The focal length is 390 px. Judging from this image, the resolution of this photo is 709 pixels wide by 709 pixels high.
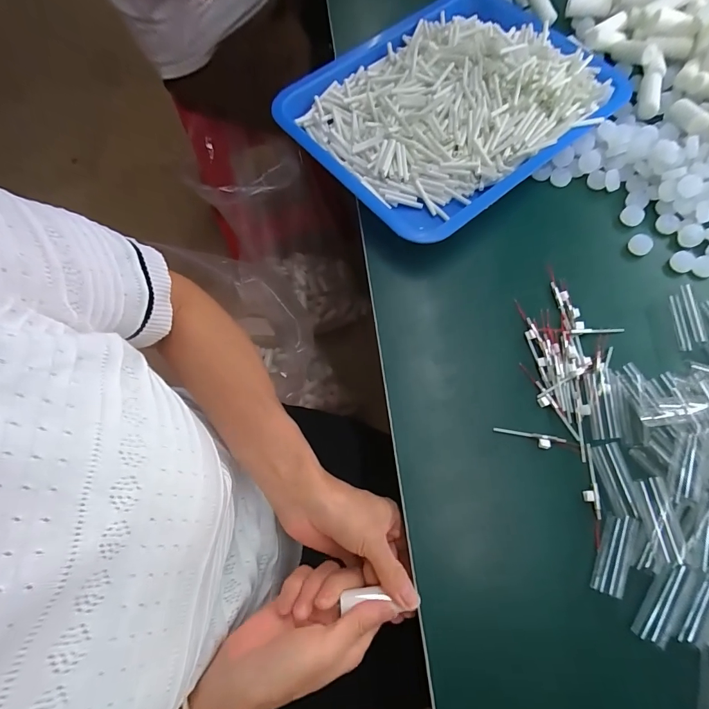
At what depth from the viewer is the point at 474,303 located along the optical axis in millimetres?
371

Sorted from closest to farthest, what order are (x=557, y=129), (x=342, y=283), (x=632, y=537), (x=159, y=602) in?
(x=159, y=602)
(x=632, y=537)
(x=557, y=129)
(x=342, y=283)

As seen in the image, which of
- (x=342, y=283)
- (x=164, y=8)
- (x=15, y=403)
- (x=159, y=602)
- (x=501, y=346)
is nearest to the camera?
(x=15, y=403)

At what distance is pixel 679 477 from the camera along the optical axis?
0.917 ft

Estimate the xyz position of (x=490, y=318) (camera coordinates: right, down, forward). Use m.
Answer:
(0.129, -0.032, 0.364)

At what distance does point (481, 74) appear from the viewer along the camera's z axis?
0.443 metres

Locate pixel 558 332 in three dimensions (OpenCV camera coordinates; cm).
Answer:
(18.8, -1.9, 35.0)

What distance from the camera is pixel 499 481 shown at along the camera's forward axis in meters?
0.314

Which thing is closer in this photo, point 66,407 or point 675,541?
point 66,407

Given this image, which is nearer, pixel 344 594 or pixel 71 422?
pixel 71 422

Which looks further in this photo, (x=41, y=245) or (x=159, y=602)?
(x=41, y=245)

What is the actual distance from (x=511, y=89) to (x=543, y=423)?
0.353 meters

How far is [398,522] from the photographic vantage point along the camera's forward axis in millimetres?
320

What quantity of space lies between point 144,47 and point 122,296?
2.499 ft

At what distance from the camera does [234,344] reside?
0.361m

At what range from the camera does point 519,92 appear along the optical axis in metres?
0.421

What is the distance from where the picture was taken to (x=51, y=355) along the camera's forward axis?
203mm

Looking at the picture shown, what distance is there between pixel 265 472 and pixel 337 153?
0.350m

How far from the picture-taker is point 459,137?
425mm

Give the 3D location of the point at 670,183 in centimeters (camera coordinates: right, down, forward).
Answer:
(32.4, -17.3, 39.2)

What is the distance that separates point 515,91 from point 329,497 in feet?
1.463

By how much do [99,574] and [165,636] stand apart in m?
0.057

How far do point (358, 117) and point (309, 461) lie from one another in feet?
1.298
